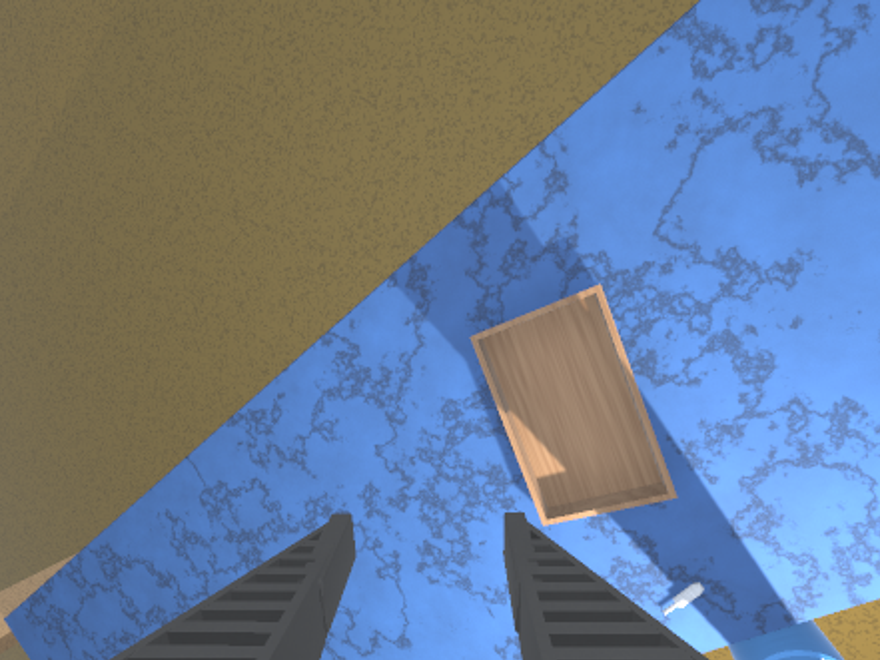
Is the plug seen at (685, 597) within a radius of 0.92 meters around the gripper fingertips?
yes
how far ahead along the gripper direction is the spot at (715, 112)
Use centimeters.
approximately 28.0 centimeters
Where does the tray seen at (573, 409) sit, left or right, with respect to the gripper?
right
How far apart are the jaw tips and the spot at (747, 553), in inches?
approximately 16.2 inches
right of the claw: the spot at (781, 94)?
yes
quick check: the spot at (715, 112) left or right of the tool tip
right
